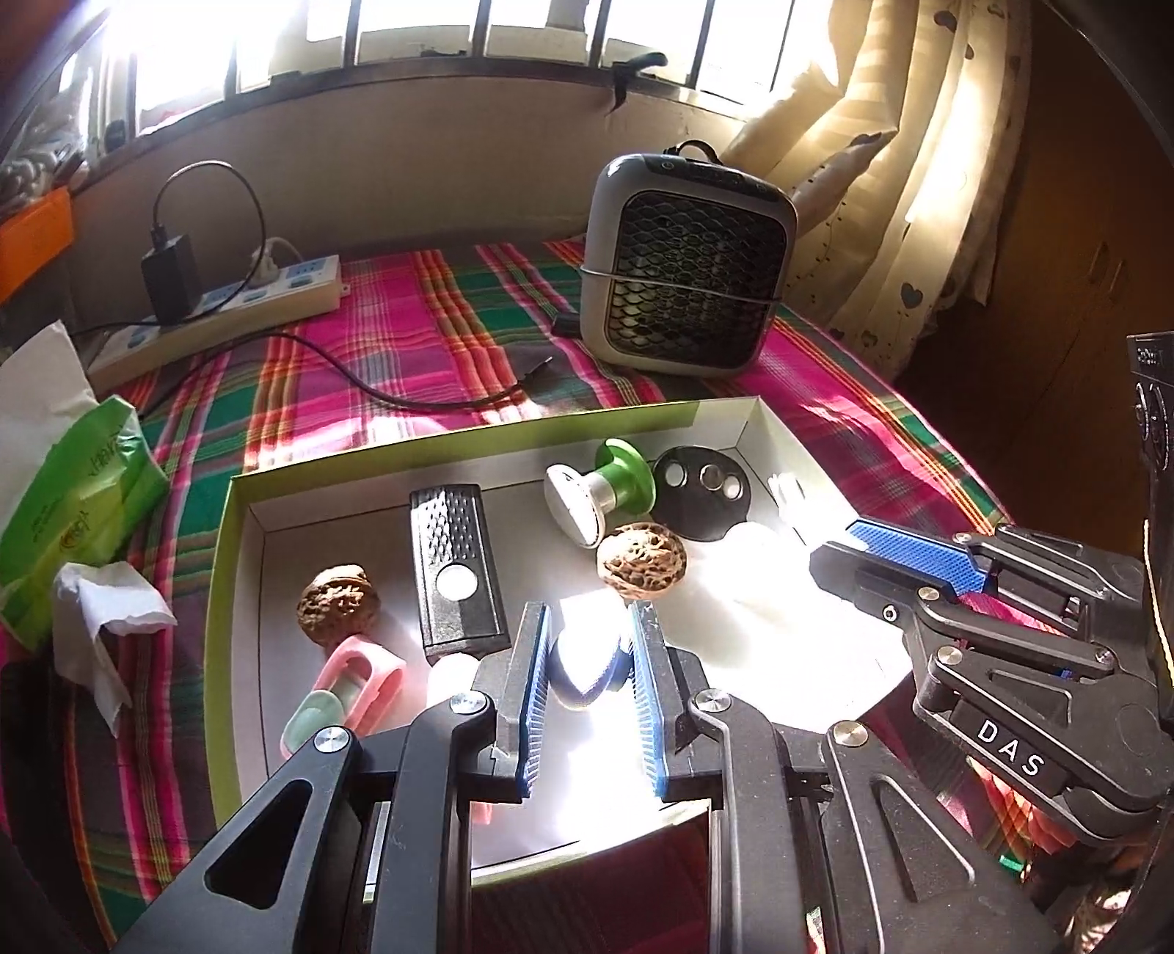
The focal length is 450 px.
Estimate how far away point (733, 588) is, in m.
0.17
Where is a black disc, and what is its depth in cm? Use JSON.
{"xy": [704, 494], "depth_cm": 18.3}
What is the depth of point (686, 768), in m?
0.07
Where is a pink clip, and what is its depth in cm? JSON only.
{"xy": [352, 690], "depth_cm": 10.9}
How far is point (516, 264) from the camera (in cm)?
37.8
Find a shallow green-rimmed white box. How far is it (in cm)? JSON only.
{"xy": [456, 448], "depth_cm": 16.7}
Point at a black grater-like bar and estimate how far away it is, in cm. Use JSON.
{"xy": [456, 565], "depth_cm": 14.0}
